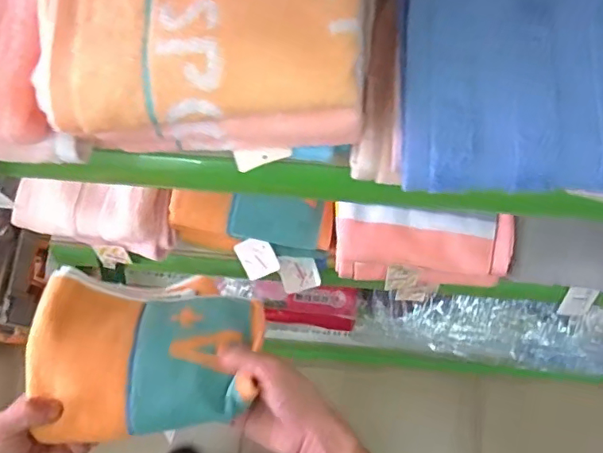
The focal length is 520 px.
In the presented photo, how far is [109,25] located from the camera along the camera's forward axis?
12.45 inches

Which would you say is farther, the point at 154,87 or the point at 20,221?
the point at 20,221

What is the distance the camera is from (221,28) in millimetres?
308

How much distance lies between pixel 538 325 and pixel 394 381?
57.3 centimetres

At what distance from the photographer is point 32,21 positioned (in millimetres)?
345

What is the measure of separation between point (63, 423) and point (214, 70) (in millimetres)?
320

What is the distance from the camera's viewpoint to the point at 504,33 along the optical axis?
333 millimetres

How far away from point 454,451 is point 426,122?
1182mm

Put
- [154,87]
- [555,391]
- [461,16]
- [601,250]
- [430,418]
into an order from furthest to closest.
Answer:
[555,391] > [430,418] > [601,250] > [461,16] > [154,87]

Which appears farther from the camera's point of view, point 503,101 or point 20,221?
point 20,221

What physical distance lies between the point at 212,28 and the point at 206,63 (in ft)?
0.07

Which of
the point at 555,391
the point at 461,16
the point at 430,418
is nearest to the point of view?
the point at 461,16

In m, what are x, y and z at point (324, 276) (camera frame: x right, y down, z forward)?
(0.030, 0.064, 0.659)

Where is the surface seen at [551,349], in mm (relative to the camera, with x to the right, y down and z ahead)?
(441, 217, 892)

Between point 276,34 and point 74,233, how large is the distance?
453 mm

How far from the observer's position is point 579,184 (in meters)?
0.31

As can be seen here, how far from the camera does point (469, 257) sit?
0.57 metres

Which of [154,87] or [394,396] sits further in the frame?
[394,396]

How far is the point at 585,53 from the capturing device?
1.064 feet

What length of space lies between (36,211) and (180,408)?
35.7 cm

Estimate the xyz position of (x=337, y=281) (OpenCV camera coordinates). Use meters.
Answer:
(0.046, 0.071, 0.659)

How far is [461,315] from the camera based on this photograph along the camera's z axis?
89.0 cm

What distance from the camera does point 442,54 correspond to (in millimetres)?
333
